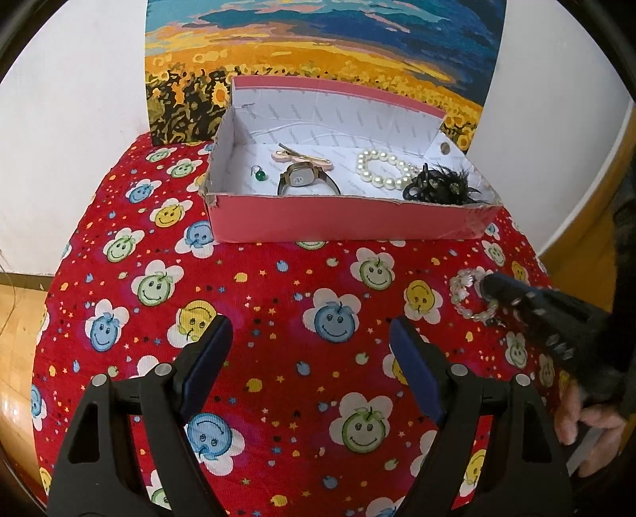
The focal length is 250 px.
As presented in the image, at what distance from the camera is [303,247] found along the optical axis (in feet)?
0.621

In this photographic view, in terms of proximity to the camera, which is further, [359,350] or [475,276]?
[475,276]

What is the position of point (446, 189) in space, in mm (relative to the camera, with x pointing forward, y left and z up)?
(214, -137, 65)

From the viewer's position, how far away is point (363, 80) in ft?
0.822

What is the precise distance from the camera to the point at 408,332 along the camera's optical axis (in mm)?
96

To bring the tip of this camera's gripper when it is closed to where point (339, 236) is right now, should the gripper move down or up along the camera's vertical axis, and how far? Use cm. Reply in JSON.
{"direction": "up", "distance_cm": 4.9}

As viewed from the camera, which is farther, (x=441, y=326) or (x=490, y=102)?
(x=490, y=102)

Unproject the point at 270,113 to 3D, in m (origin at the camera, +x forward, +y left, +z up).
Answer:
(0.252, 0.046, 0.165)

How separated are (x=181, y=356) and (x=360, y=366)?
0.106m

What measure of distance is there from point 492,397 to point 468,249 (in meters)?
0.202

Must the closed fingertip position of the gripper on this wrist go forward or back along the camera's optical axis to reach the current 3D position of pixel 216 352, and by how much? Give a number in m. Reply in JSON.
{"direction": "back", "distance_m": 0.041}

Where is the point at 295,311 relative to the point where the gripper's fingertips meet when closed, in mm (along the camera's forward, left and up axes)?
(27, 10, -2)

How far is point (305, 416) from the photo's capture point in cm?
11.7

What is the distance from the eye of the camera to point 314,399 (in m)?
0.124

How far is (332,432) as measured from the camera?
0.368 feet

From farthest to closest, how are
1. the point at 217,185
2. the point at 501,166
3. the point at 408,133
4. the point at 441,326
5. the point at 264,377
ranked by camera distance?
1. the point at 501,166
2. the point at 408,133
3. the point at 217,185
4. the point at 441,326
5. the point at 264,377

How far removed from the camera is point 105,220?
17.6 centimetres

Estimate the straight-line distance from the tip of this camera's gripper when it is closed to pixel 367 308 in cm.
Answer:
5.3

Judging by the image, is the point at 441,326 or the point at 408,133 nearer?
the point at 441,326

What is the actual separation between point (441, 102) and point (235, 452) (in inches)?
17.47

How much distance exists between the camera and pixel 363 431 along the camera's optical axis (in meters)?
0.113

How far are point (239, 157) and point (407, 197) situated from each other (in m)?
0.191

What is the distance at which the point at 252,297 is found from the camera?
15.9 cm

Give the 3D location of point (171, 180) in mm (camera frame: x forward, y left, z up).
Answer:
(221, 147, 79)

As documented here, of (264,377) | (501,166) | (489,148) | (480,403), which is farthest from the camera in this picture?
(501,166)

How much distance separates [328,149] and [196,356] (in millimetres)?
281
